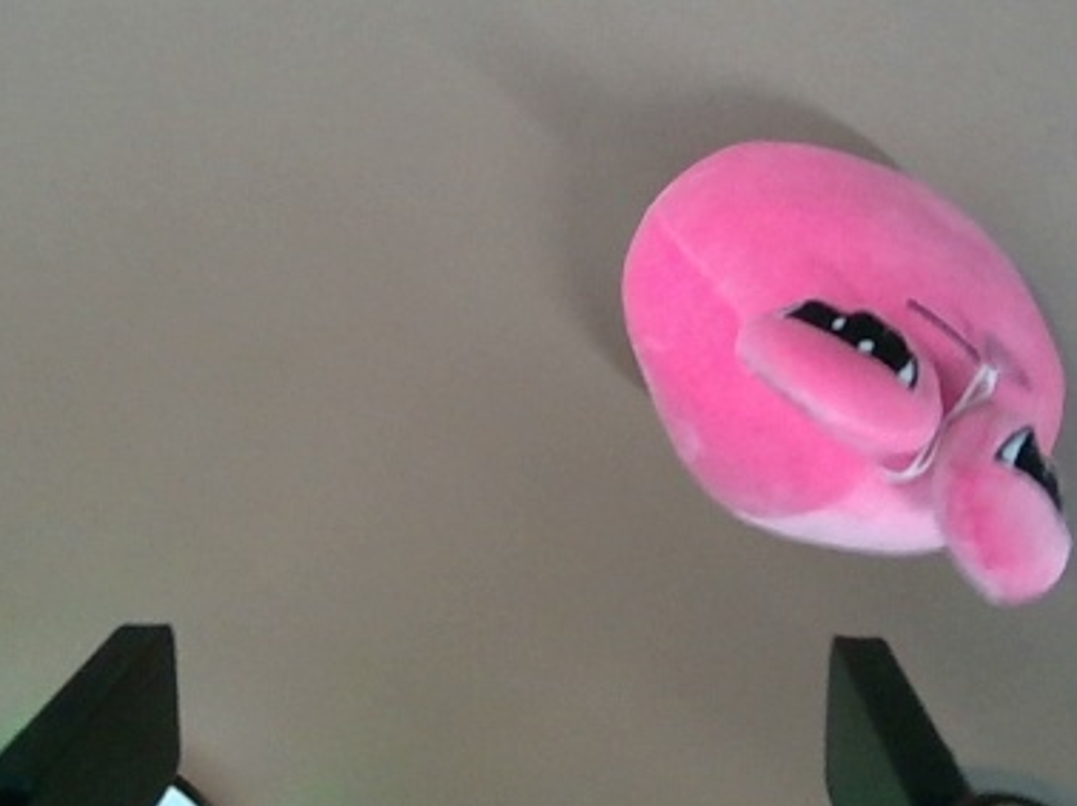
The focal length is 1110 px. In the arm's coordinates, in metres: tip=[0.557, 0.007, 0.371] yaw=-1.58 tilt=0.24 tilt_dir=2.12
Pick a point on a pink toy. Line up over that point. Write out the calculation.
Pink toy: pixel (844, 351)
Going straight down, the gripper lands at: (684, 307)
Gap right in the image ≈ 0.055 m
Gap up in the image ≈ 0.006 m, after correcting for the viewing angle (in raw pixels, the point is below the landing spot)
Image right, in the arm's axes = (cos(yaw), sin(yaw)) = (cos(-1.58), sin(-1.58)) = (-0.009, -1.000)
Image up, in the arm's axes = (-sin(yaw), cos(yaw)) = (1.000, -0.009)
Move = gap right × image right + gap up × image up = 0.055 × (-0.009, -1.000) + 0.006 × (1.000, -0.009) = (0.006, -0.055) m
Goal = tip + move = (0.557, 0.007) + (0.006, -0.055) = (0.563, -0.048) m
Length of the move = √(0.006² + (-0.055)²) = 0.055 m
Already lined up (within 0.02 m)? 0.055 ≥ 0.02, so no
